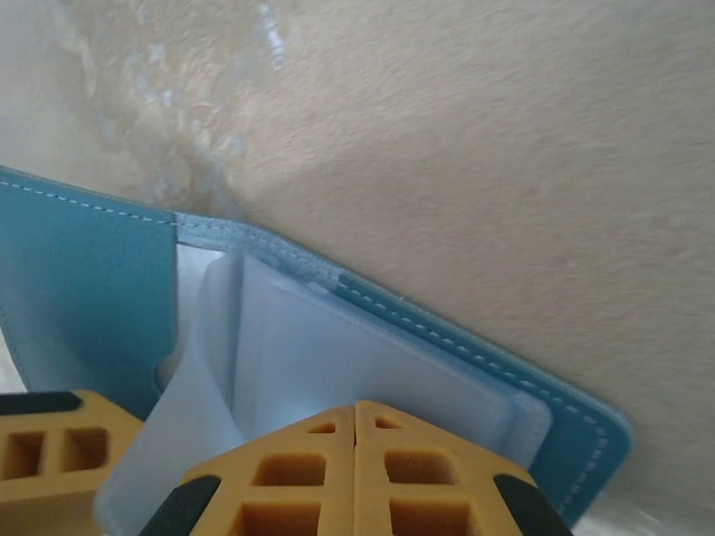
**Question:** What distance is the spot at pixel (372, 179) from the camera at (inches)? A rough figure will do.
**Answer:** 3 in

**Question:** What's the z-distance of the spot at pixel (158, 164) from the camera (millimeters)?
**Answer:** 120 mm

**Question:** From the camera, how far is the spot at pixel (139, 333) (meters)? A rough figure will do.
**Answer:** 0.12 m

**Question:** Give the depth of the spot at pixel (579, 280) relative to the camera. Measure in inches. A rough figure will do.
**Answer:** 3 in

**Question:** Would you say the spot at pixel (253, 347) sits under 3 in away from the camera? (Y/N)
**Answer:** N

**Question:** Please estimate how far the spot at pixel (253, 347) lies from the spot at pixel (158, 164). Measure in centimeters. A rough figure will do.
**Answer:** 6 cm

